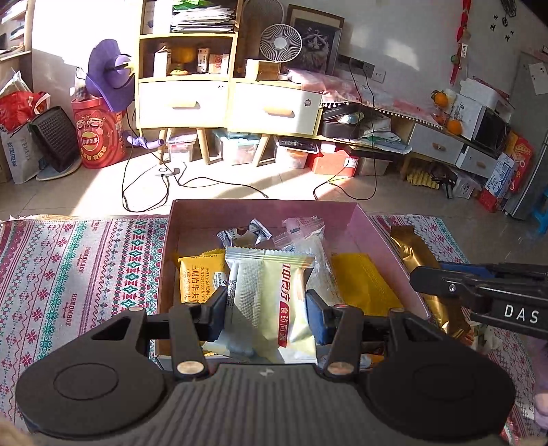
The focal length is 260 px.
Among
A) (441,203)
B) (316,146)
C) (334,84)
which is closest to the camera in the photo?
(334,84)

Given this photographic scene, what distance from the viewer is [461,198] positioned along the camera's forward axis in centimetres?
139.2

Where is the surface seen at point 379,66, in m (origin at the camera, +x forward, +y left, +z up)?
(1.082, -0.624, 0.930)

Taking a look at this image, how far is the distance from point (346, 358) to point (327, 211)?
0.954ft

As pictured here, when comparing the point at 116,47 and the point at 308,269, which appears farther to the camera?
the point at 116,47

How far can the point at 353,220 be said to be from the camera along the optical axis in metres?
0.35

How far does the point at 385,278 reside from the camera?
27.6 cm

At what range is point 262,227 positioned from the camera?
0.30m

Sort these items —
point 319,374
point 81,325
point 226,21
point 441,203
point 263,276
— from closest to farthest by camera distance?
point 319,374 < point 263,276 < point 81,325 < point 226,21 < point 441,203

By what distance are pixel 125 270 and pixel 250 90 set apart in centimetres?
86.8

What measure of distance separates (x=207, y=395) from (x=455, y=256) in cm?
46.6

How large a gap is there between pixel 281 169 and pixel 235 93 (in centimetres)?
42.2

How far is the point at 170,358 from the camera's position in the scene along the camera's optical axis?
0.15 m

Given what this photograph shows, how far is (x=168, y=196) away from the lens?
0.90 m

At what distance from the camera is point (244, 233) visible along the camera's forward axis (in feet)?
0.96

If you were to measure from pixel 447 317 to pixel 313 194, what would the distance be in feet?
3.09

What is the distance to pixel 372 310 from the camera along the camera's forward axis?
0.695 feet

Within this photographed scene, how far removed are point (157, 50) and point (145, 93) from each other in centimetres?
18.9

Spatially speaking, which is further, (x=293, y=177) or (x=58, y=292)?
(x=293, y=177)

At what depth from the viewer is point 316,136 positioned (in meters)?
1.06

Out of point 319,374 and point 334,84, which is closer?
point 319,374

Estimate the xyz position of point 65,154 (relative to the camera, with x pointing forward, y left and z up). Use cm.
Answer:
(89.6, 95.7, 38.3)

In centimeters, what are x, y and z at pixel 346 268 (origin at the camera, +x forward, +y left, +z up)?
(24.8, -8.1, -3.4)
